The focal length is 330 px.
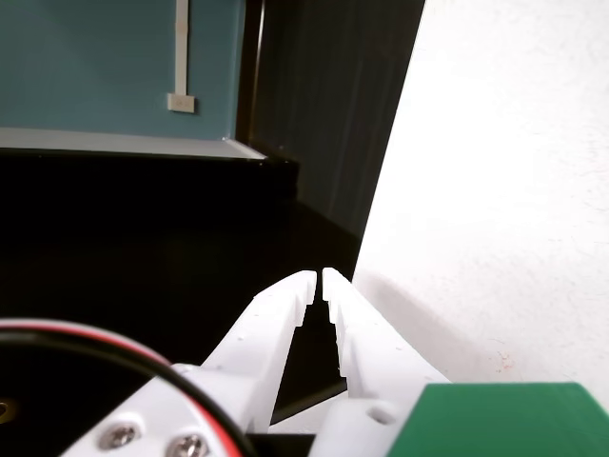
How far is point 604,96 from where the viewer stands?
110 millimetres
